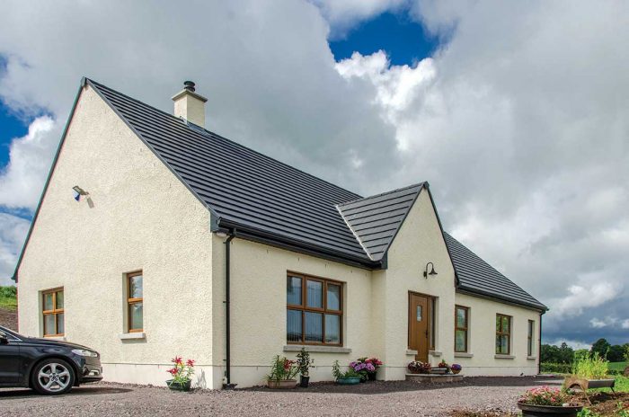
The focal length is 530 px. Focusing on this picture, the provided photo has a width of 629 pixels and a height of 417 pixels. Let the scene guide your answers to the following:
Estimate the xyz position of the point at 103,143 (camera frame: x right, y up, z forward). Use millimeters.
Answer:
(-5921, 1831, 14781)

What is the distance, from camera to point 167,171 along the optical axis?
41.0 ft

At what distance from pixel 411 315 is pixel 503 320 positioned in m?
8.92

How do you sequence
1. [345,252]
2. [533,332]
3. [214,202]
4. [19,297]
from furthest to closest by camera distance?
[533,332] > [19,297] > [345,252] > [214,202]

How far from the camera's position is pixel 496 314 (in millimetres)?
22047

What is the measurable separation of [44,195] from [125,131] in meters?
5.05

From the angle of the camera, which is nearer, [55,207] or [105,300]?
[105,300]

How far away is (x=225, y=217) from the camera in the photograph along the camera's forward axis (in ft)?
36.9

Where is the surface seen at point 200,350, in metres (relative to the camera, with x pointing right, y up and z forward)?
(-2.36, -2.94, 10.91)

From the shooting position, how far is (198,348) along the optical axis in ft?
36.1

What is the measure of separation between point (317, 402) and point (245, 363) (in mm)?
2521

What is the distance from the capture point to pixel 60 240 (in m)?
15.8

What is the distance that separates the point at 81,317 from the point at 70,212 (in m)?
3.26

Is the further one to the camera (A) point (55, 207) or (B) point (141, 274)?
(A) point (55, 207)

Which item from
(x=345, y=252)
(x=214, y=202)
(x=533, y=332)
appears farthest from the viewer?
(x=533, y=332)

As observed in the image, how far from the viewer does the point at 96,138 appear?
15078 mm

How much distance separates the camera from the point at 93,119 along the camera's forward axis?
1538 centimetres

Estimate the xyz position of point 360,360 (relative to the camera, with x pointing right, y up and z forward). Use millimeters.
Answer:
(1240, -4081, 14094)

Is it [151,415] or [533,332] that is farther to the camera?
[533,332]

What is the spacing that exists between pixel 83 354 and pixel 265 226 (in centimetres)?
466

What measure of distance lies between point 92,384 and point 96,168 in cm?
589

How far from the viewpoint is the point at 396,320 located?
15.0 meters

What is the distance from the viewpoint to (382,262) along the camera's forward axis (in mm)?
14742
